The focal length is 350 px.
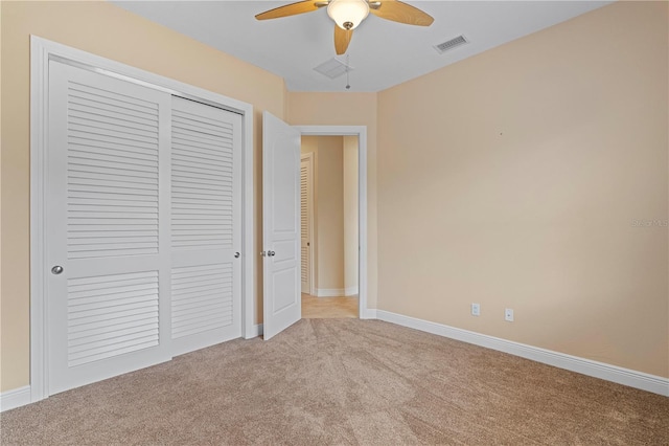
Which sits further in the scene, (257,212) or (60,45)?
(257,212)

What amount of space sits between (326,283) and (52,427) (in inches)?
149

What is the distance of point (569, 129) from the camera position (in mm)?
2672

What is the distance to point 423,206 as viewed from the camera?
12.1ft

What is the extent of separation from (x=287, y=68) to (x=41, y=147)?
218cm

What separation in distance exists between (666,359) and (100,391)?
12.3 feet

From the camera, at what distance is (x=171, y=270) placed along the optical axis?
9.59 feet

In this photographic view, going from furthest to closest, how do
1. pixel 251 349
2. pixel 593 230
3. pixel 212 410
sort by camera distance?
pixel 251 349
pixel 593 230
pixel 212 410

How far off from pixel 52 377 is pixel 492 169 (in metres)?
3.70

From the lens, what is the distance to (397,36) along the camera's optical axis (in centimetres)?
288

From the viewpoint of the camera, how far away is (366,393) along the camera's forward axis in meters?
2.29

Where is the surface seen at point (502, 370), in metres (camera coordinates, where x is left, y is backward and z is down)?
(-1.29, -2.66, 1.13)

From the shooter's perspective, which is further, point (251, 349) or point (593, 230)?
point (251, 349)

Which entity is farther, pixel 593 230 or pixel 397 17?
pixel 593 230

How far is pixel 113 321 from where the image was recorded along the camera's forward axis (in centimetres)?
256

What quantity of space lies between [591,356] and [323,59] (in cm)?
332

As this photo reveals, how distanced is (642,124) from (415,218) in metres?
1.96

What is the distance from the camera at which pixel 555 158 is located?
274 centimetres

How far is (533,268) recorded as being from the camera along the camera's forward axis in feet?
9.46

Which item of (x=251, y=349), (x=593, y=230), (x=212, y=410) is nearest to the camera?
(x=212, y=410)

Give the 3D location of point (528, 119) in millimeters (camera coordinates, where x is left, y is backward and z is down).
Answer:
(-1619, -2891, -859)

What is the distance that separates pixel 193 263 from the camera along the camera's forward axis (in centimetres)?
307

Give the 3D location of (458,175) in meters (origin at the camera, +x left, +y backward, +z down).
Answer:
(-1.21, -3.39, -0.47)
